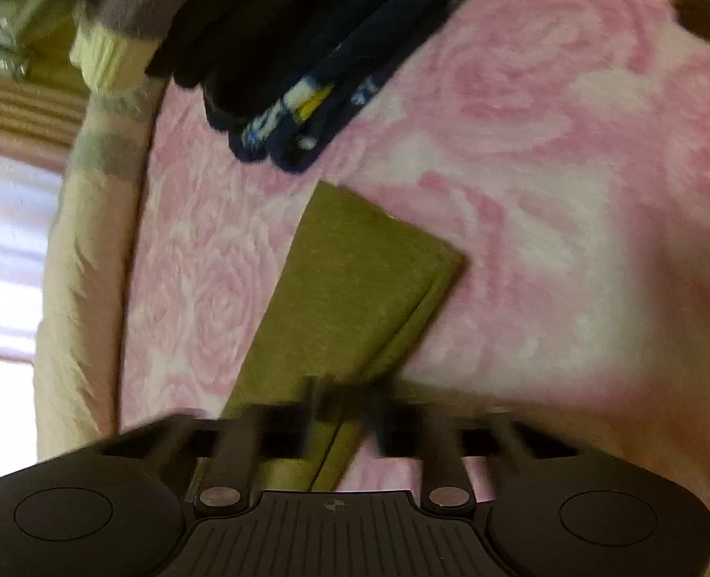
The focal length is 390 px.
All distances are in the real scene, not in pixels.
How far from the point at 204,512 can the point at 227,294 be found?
0.592ft

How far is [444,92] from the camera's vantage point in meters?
0.130

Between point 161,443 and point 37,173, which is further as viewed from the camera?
point 37,173

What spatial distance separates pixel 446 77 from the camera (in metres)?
0.130

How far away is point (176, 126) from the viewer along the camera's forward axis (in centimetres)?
37.4

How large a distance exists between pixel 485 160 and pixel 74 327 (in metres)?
0.467

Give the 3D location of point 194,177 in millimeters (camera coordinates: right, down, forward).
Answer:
(-131, -92, 295)

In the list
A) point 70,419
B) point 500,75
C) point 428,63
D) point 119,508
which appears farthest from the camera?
point 70,419

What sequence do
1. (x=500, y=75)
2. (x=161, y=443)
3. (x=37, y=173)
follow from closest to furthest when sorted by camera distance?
(x=161, y=443), (x=500, y=75), (x=37, y=173)

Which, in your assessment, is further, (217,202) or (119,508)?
(217,202)

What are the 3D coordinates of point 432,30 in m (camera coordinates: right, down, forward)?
(0.034, -0.110, 0.139)

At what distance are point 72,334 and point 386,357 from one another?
1.390ft

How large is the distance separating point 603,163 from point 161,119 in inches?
20.40

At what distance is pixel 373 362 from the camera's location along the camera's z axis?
14.1 cm

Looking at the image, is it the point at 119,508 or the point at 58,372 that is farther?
the point at 58,372

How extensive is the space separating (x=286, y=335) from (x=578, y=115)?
144 millimetres

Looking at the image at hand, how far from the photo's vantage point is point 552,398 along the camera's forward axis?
0.096 meters

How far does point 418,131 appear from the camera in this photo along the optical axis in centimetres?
13.7

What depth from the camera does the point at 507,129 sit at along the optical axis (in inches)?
4.36

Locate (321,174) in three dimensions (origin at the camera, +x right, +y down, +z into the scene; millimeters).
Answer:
(-15, -53, 178)

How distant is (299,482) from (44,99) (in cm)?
157.8

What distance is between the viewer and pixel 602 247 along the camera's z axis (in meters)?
0.086

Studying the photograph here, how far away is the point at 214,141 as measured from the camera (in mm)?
277
